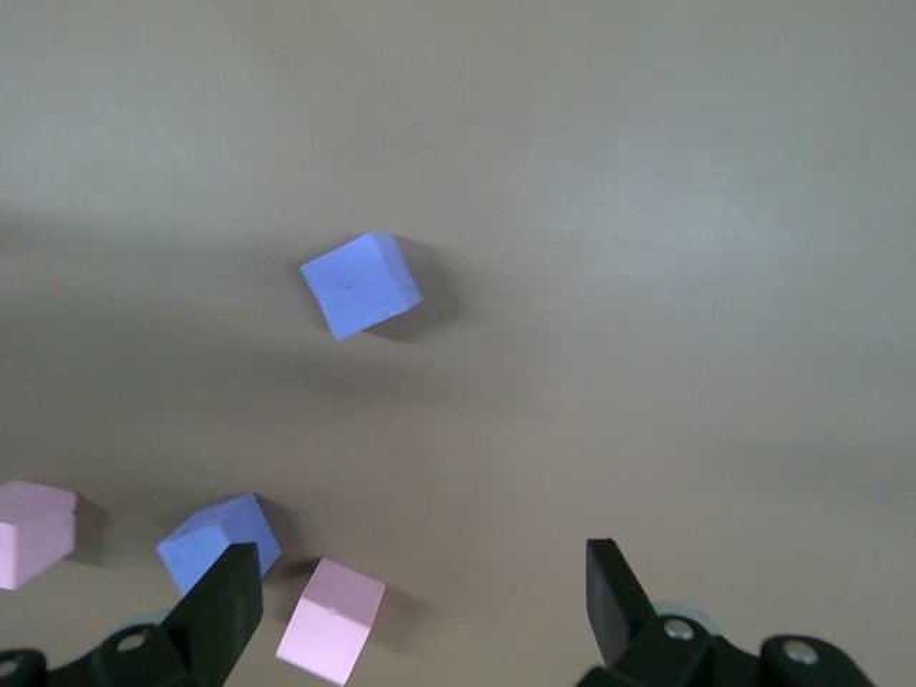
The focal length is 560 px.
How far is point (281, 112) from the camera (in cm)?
41.7
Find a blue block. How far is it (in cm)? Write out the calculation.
Pixel: (361, 282)
Endpoints: (319, 304), (406, 262)
Size in pixels = √((406 − 319)² + (304 − 262)²) = 97 px
Actual size ≈ 7.1 cm
Depth = focal length × actual size ÷ size in pixels = 560 × 7.1 ÷ 97 = 41.0 cm
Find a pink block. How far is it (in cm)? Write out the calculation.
Pixel: (325, 636)
Endpoints: (297, 605), (367, 637)
Size in pixels = √((367 − 297)² + (637 − 605)²) = 77 px
Actual size ≈ 6.1 cm
Depth = focal length × actual size ÷ size in pixels = 560 × 6.1 ÷ 77 = 44.4 cm
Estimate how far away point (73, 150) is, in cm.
43.9
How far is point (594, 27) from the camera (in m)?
0.383
